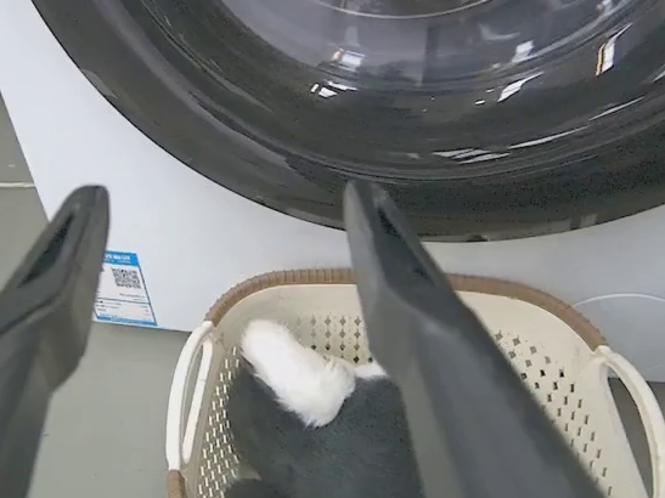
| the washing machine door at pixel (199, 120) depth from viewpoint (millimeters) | 379 |
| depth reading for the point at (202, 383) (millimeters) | 453 |
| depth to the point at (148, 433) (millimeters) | 569 |
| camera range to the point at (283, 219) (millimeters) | 483 |
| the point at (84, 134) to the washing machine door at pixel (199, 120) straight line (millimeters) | 123 |
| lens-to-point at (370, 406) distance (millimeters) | 454 |
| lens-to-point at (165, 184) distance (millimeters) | 468 |
